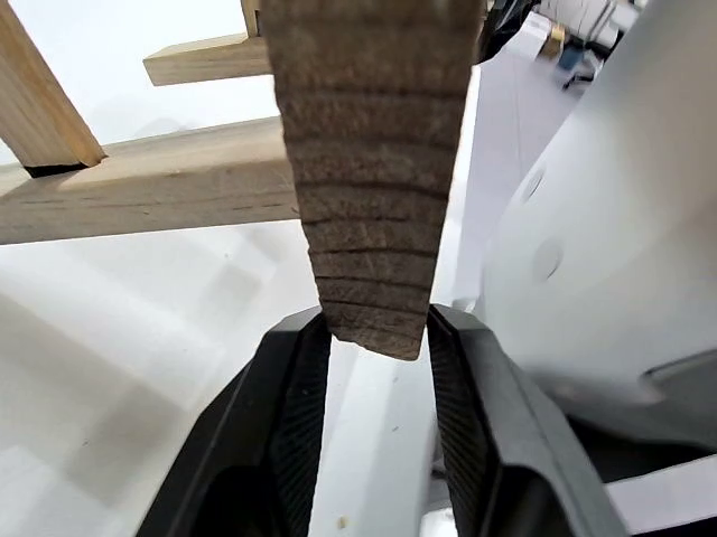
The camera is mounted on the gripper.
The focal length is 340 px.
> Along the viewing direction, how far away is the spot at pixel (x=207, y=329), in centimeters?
20.0 cm.
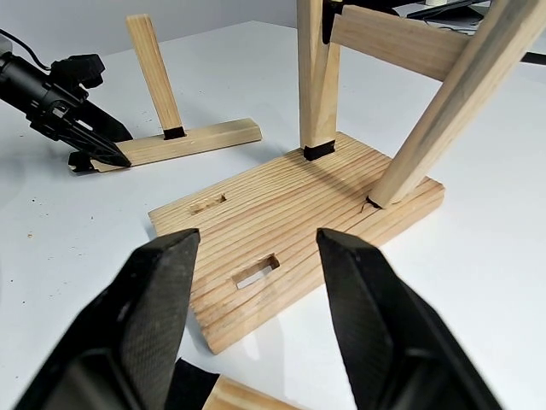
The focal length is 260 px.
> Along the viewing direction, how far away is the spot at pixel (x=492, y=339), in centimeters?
15.9 cm.
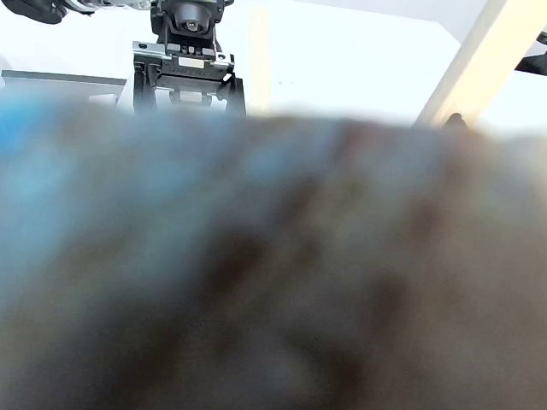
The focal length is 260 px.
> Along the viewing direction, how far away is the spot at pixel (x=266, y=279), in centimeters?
6.1 cm.
